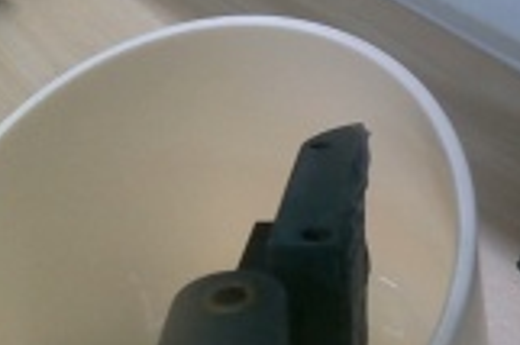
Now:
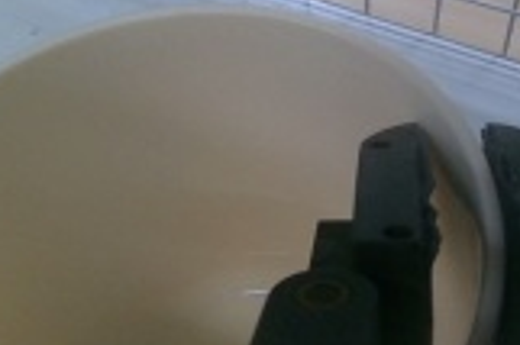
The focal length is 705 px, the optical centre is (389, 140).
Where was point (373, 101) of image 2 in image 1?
moved
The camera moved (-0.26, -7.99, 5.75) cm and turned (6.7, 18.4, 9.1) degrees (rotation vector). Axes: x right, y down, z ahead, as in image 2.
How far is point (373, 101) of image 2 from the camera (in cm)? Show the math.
Same point in image 1: it moved, so can't triangulate
Depth by eye ~ 13.5 cm
